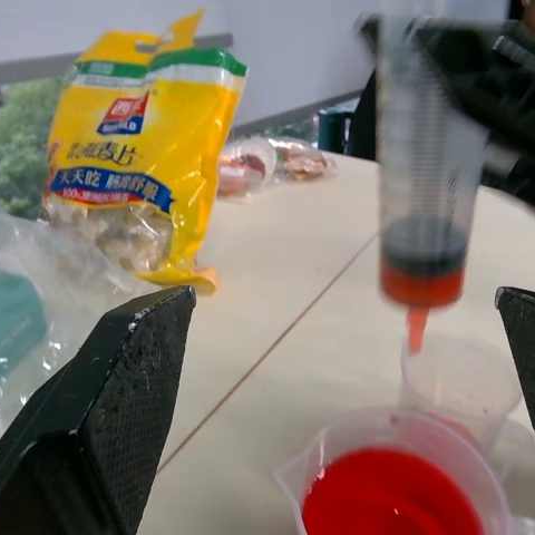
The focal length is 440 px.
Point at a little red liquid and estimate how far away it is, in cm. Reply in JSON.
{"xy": [375, 490], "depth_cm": 23.3}
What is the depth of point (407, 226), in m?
0.19
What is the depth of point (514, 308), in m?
0.09
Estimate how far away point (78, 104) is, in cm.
51.1
